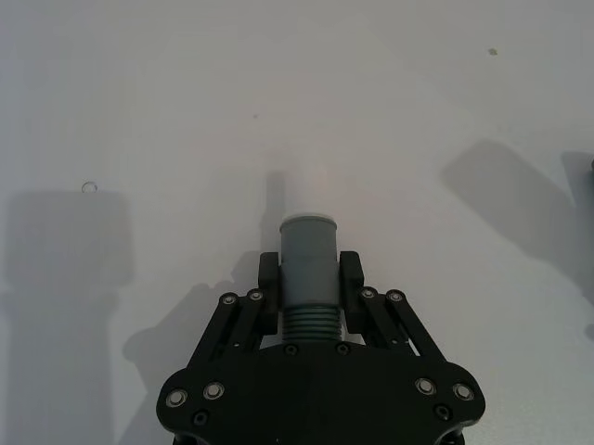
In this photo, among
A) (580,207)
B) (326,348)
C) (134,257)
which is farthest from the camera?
(580,207)

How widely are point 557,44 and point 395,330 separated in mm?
243

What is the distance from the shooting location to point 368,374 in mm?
105

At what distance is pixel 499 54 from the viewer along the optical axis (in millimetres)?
235

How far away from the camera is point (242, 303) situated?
146 millimetres

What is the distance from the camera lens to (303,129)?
0.634 feet

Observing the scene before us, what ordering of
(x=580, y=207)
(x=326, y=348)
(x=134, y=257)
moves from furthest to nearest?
(x=580, y=207) > (x=134, y=257) > (x=326, y=348)

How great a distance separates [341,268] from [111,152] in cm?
12.1

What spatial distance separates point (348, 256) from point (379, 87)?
0.352 feet

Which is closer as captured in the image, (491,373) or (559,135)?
(491,373)

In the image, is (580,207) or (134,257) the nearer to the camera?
(134,257)

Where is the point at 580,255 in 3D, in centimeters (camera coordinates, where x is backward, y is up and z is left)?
(-19.3, -1.7, -15.2)

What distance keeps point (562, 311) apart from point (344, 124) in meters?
0.146

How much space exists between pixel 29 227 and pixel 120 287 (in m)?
0.048

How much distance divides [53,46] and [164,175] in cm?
9.6

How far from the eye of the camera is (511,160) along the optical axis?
0.206 metres

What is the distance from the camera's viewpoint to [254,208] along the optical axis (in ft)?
0.572

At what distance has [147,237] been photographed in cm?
16.2

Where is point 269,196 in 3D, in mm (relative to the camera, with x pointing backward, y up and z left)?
(-177, 13, 13)

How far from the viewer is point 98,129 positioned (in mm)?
176

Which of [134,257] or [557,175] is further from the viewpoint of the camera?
[557,175]

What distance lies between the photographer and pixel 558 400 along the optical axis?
16.7 centimetres

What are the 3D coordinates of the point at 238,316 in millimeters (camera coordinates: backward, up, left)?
(-145, -37, 23)
